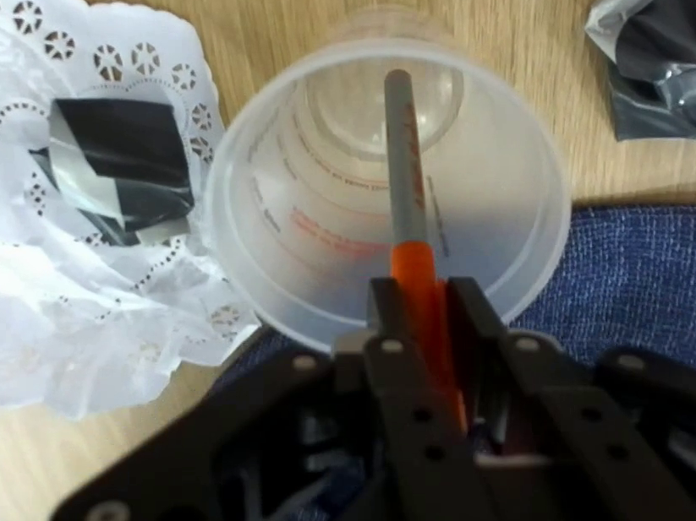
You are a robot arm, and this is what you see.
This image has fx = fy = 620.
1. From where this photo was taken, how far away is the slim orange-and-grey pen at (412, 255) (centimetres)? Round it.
17 cm.
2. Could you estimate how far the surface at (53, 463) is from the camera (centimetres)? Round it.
39 cm.
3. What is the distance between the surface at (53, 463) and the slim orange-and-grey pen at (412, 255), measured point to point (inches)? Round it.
13 in.
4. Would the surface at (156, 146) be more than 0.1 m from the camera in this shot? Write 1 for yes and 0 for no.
1
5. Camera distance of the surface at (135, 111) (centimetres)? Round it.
24 cm.
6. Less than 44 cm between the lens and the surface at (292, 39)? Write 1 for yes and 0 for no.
1
